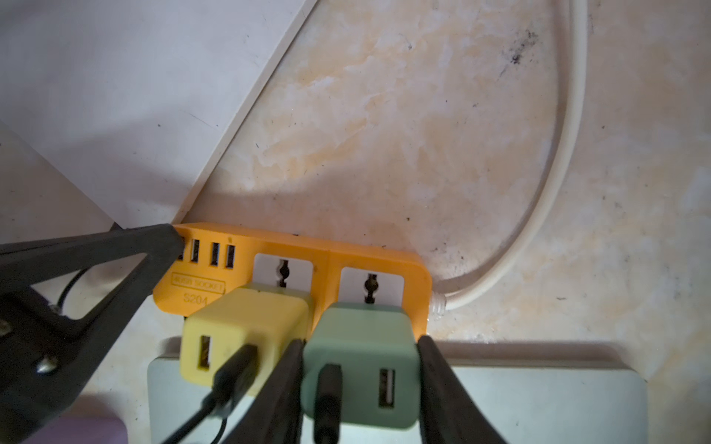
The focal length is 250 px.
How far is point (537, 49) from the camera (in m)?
0.15
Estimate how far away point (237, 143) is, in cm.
17.2
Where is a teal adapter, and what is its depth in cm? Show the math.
Pixel: (361, 336)
Edges: (304, 361), (420, 368)
Size in the image = √((420 - 304)² + (368 - 361)²) = 116 px
Real size ≈ 4.0 cm
Depth = focal length × real size / size in the image = 250 × 4.0 / 116 = 8.6 cm
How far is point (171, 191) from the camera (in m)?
0.16
